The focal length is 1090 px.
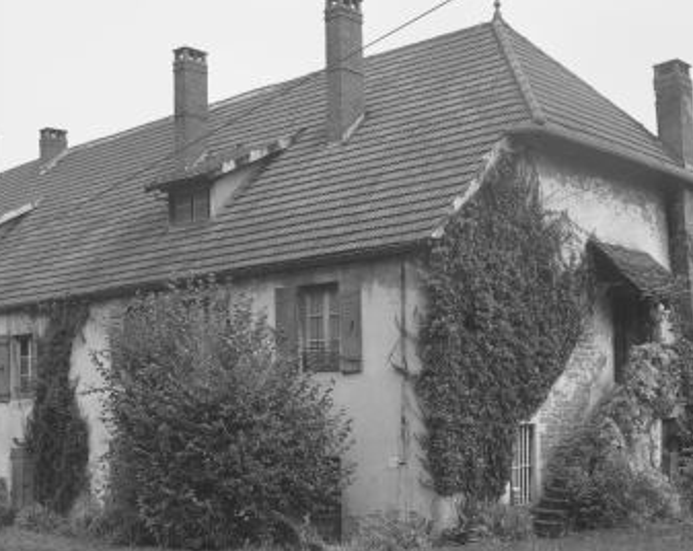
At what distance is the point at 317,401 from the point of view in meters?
17.3

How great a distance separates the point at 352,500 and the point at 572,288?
5414 mm

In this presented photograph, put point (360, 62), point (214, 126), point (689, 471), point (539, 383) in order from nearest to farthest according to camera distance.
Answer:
point (689, 471) → point (539, 383) → point (360, 62) → point (214, 126)

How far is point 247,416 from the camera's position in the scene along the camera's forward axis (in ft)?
54.0

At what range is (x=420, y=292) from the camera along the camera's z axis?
1710 centimetres

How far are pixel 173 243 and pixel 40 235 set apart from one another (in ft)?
21.3

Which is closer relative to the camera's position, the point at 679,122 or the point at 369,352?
the point at 369,352

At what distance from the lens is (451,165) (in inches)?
715

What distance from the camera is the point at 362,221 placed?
18088 millimetres

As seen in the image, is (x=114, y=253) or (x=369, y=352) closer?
(x=369, y=352)

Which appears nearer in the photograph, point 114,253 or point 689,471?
point 689,471

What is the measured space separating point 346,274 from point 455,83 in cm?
523

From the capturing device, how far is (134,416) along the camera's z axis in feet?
55.9

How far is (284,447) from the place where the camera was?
1662cm

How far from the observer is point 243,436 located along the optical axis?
16339mm

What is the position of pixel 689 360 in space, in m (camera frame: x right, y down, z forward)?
(6.40, 1.63, 21.10)

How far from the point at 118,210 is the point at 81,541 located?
924 cm

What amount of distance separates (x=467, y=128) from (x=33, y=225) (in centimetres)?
1327

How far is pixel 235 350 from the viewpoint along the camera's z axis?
17061 millimetres

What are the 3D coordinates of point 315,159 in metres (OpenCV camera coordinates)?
(-0.60, -2.20, 21.05)

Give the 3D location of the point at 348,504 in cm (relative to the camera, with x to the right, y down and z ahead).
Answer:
(4, 370, 1746)

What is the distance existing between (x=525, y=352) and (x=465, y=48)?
23.3 feet

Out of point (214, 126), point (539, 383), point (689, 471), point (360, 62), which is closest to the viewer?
point (689, 471)
